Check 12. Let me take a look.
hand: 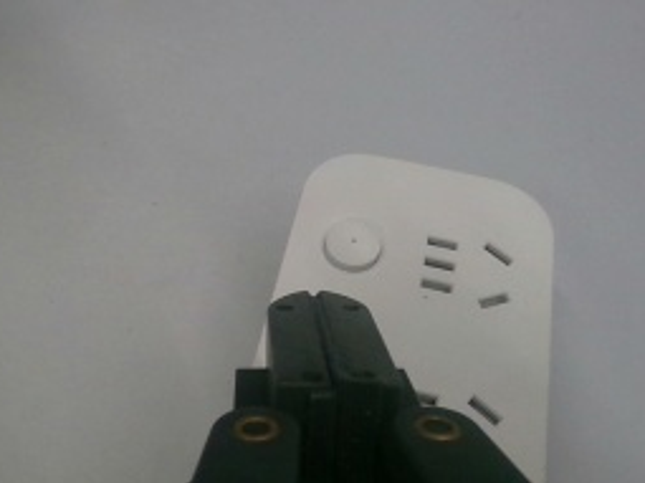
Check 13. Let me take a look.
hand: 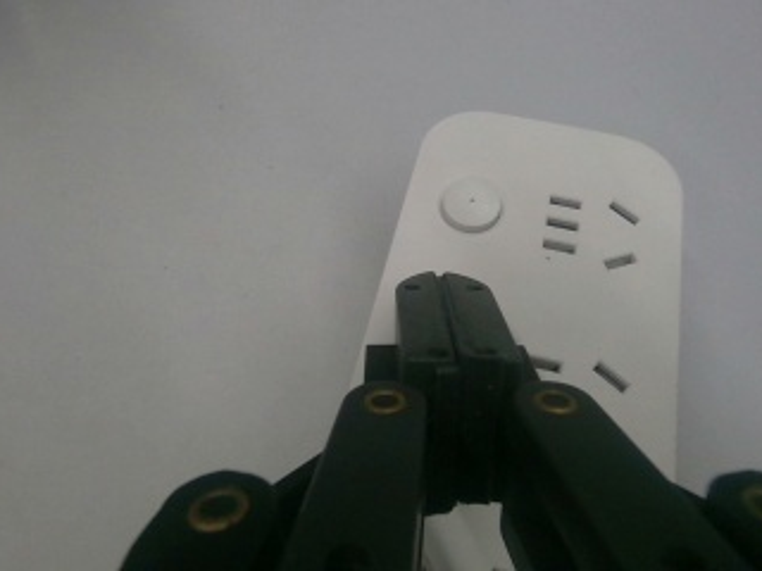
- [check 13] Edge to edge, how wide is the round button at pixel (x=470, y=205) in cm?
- 1.4 cm or so.
